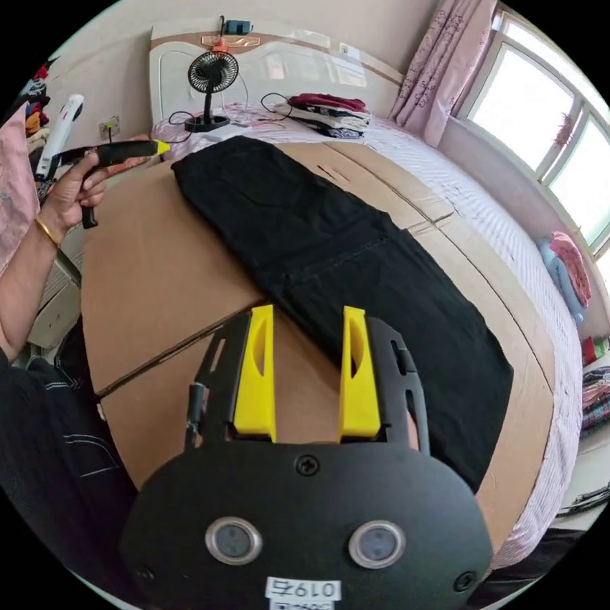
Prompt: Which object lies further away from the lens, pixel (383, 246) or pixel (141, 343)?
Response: pixel (383, 246)

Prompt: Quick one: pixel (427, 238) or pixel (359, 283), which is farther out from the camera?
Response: pixel (427, 238)

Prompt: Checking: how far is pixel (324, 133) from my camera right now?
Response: 72.5 cm

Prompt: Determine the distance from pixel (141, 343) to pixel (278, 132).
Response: 85.2 cm

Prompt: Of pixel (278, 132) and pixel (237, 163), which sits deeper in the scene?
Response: pixel (278, 132)

